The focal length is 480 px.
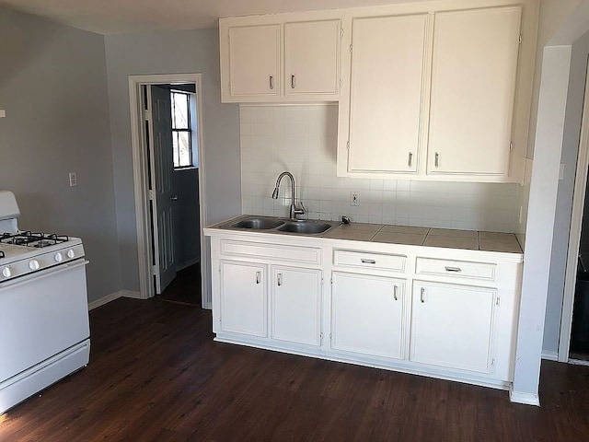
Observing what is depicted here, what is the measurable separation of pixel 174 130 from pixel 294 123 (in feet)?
6.58

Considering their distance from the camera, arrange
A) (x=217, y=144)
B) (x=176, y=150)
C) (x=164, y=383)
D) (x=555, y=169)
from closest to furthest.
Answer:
(x=555, y=169), (x=164, y=383), (x=217, y=144), (x=176, y=150)

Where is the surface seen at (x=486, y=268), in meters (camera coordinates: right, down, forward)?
(1.14, 0.28, 2.87)

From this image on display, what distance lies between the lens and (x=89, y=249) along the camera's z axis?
4.23m

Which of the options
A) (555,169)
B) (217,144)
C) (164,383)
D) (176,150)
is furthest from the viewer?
(176,150)

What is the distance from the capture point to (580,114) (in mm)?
3064

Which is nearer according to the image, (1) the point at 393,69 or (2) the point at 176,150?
(1) the point at 393,69

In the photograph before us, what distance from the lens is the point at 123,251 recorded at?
455cm

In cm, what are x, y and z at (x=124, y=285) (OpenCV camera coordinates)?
(-164, 62, 464)

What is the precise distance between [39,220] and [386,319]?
271cm

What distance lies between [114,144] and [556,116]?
354 cm

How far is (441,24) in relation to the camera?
299 centimetres

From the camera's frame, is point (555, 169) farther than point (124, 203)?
No

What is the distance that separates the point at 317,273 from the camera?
326 centimetres

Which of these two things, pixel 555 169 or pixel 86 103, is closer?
pixel 555 169

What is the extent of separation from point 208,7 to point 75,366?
2525 mm

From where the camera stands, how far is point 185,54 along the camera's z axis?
13.1ft

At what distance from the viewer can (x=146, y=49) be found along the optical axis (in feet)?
13.5

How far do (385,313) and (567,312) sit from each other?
128 centimetres

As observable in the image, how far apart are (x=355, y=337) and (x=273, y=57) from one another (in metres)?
2.01

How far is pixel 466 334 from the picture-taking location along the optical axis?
117 inches

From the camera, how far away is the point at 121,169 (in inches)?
173

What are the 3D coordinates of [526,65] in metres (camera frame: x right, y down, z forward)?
(1.37, -0.91, 2.84)
